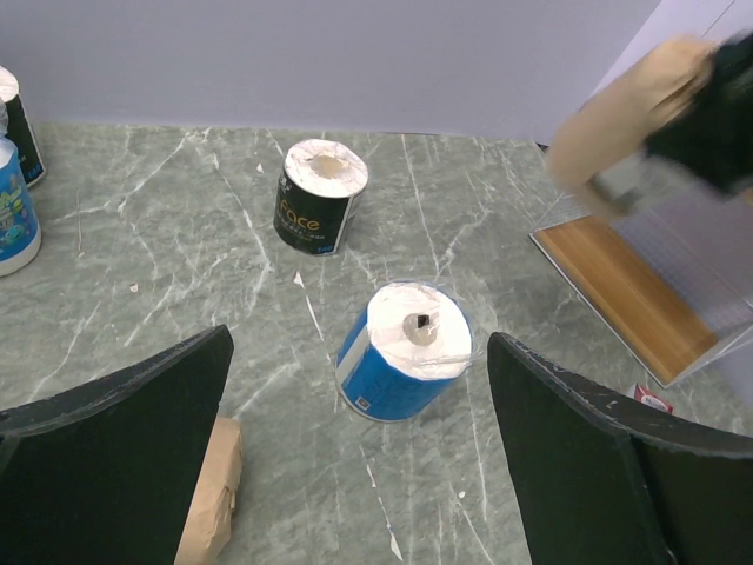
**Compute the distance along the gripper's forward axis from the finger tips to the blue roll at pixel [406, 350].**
approximately 5.4 in

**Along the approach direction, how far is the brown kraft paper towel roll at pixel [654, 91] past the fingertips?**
approximately 8.9 in

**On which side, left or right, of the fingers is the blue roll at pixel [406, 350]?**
right

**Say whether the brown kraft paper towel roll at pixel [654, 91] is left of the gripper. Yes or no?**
no

